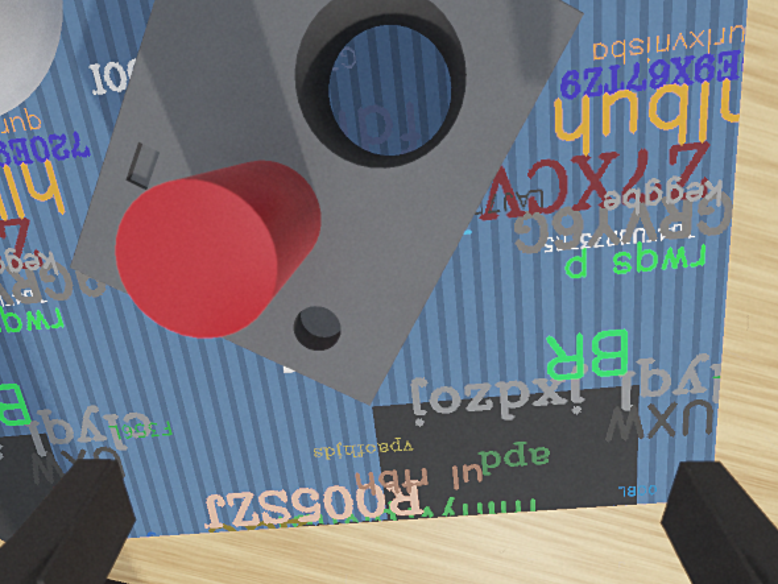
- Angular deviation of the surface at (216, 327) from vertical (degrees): 90
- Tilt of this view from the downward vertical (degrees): 17
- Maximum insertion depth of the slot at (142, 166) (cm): 0.3
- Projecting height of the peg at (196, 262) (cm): 6.2
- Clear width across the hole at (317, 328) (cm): 1.7
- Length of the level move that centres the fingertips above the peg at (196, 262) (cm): 6.2
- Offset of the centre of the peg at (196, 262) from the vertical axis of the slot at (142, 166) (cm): 4.3
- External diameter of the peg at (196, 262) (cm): 3.7
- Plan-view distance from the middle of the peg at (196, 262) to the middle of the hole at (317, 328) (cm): 4.2
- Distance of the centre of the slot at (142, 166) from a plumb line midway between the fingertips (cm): 10.3
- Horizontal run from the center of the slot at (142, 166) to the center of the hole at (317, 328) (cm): 7.8
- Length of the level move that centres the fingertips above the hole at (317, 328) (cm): 3.1
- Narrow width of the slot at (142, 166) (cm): 0.7
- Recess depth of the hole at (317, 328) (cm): 1.3
